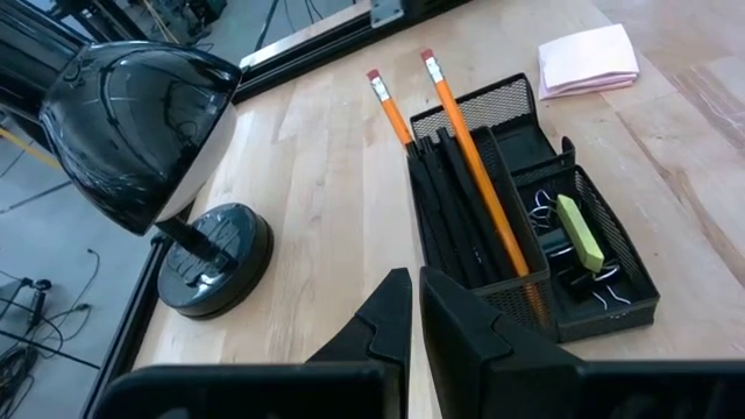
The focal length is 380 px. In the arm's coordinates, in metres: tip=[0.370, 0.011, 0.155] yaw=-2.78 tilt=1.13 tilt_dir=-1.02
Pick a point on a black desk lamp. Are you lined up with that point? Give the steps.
Black desk lamp: pixel (128, 99)
Where the gripper would land if it went straight down: (499, 418)
Error right in the image ~ -0.144 m
Error up in the image ~ 0.129 m
Image right, in the arm's axes = (cos(yaw), sin(yaw)) = (cos(-2.78), sin(-2.78)) = (-0.935, -0.354)
Image up, in the arm's axes = (-sin(yaw), cos(yaw)) = (0.354, -0.935)
Move = error right * image right + error up * image up = -0.144 * (-0.935, -0.354) + 0.129 * (0.354, -0.935) = (0.180, -0.070) m
New position = tip + move = (0.370, 0.011) + (0.180, -0.070) = (0.550, -0.059) m
Length of the move = sqrt(0.180**2 + (-0.070)**2) = 0.193 m
Lined up (within 0.02 m)? 0.193 >= 0.02, so no
